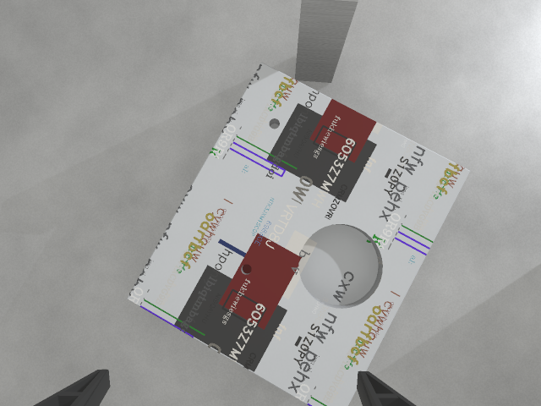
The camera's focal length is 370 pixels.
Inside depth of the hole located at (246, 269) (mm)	4 millimetres
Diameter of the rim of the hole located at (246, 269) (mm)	4 millimetres
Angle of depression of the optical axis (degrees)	85 degrees
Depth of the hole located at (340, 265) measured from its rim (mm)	7 millimetres
